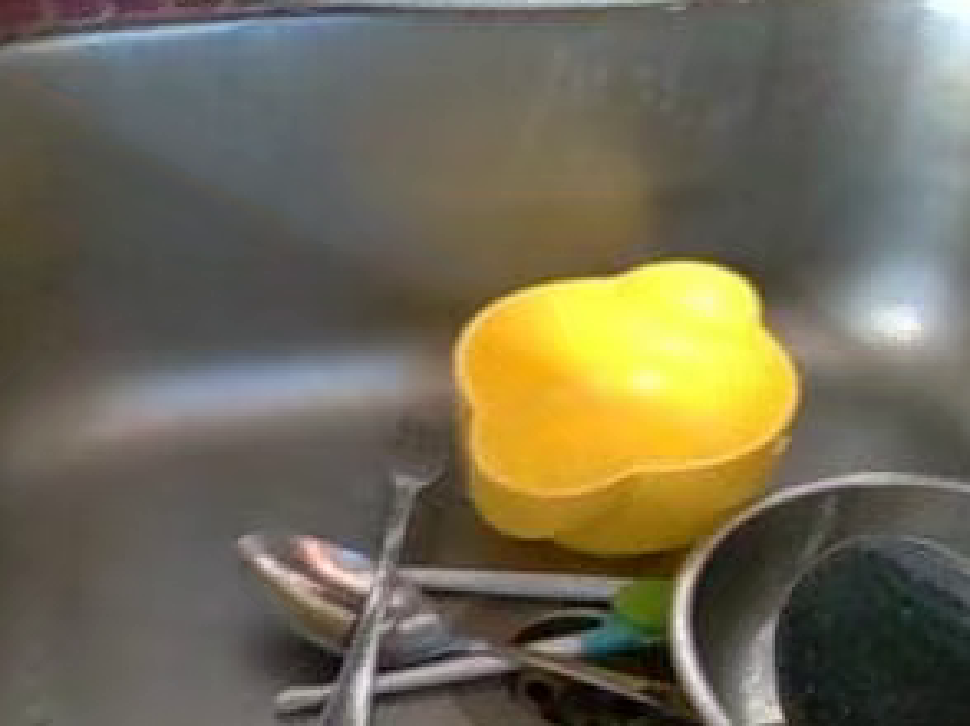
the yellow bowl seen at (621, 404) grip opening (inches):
4.2
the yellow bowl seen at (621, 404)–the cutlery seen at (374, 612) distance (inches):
4.2
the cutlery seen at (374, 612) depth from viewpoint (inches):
15.4
